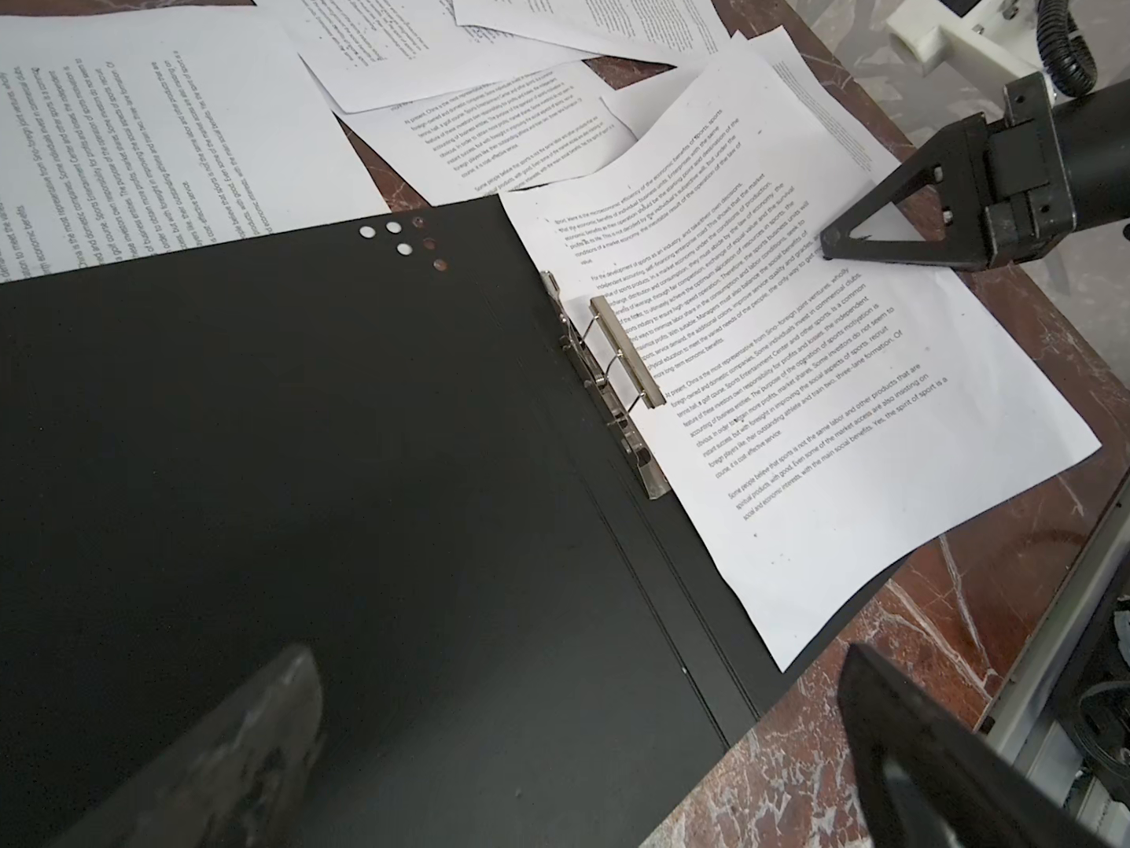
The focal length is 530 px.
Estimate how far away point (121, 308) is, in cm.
23.2
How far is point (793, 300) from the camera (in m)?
0.33
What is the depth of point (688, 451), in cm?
29.8
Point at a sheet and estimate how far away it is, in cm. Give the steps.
Pixel: (860, 413)
Endpoints: (644, 137), (928, 539)
Size in pixels = sqrt((928 - 644)**2 + (539 - 137)**2) = 492 px
Physical size ~ 30.7 cm
Depth = focal length * physical size / size in pixels = 530 * 30.7 / 492 = 33.1 cm
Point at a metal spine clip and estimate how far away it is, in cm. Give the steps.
Pixel: (593, 370)
Endpoints: (589, 391), (641, 361)
Size in pixels = sqrt((641 - 589)**2 + (391 - 361)**2) = 60 px
Physical size ~ 3.3 cm
Depth = focal length * physical size / size in pixels = 530 * 3.3 / 60 = 29.1 cm
